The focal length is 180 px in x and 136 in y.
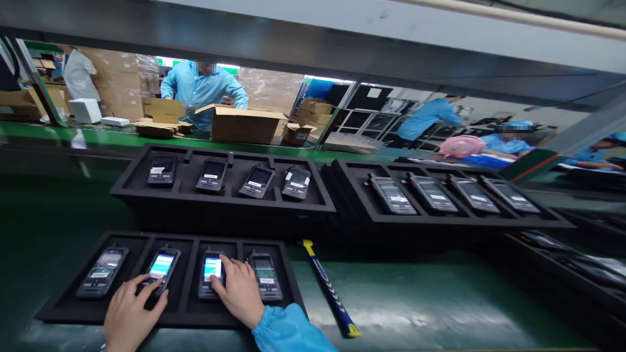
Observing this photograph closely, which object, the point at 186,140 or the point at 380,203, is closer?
the point at 380,203

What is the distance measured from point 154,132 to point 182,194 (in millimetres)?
1103

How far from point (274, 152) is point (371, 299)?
1.254m

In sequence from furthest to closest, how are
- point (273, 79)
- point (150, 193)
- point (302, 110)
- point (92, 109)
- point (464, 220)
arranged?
point (302, 110), point (273, 79), point (92, 109), point (464, 220), point (150, 193)

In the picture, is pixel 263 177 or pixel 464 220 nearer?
pixel 263 177

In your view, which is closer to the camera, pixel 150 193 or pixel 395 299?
pixel 150 193

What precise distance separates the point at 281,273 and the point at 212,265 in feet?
0.553

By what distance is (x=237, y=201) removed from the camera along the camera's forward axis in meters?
0.355

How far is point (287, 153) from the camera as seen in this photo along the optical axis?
163.8cm

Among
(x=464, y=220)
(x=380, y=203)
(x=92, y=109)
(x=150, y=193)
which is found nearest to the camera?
(x=150, y=193)

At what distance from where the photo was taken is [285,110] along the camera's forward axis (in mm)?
3433

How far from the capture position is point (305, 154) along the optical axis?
1.633m

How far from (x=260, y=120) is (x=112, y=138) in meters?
1.248

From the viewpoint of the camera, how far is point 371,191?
21.21 inches

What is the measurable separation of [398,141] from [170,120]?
4.595 metres

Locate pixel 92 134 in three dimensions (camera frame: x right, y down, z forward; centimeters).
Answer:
(-171.0, -46.1, 83.1)

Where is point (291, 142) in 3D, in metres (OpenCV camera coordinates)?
(-0.172, -0.392, 1.638)

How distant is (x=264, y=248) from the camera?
0.478m

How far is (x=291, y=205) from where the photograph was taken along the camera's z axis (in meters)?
0.421

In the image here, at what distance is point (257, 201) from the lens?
0.381 m

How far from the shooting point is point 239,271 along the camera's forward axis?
1.194 feet

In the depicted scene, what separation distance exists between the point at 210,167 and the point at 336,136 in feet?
5.202

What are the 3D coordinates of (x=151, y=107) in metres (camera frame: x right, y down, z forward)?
(-1.139, -0.710, 0.958)
